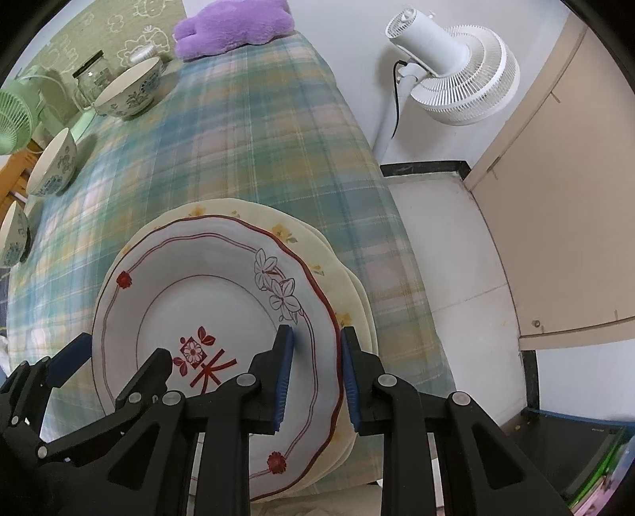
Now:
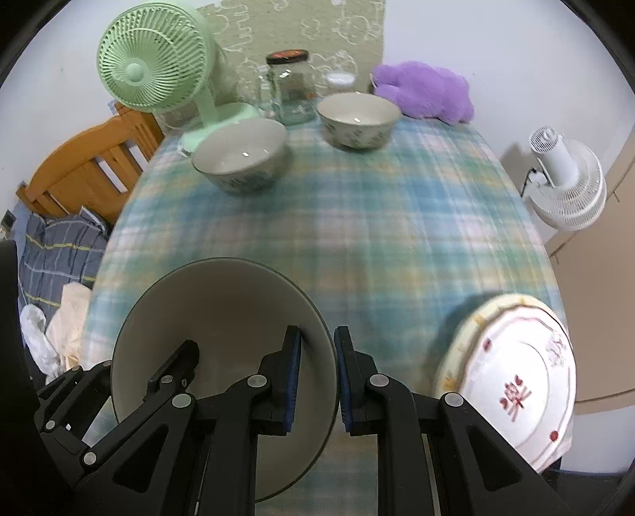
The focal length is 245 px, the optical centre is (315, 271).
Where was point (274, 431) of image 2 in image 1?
on the gripper
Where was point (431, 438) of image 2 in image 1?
on the gripper
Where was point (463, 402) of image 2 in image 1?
on the gripper
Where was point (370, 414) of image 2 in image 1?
on the gripper
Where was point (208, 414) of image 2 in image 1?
on the gripper
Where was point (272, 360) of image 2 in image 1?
on the gripper
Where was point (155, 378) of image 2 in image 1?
on the gripper
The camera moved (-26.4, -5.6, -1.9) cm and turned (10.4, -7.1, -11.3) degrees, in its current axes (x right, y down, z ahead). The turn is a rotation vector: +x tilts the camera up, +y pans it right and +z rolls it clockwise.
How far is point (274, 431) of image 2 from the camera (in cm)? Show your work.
Same point in image 1: it moves with the camera, so can't triangulate
Depth ≈ 6.5 cm
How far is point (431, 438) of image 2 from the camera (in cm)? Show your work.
Same point in image 1: it moves with the camera, so can't triangulate
Depth ≈ 6.4 cm
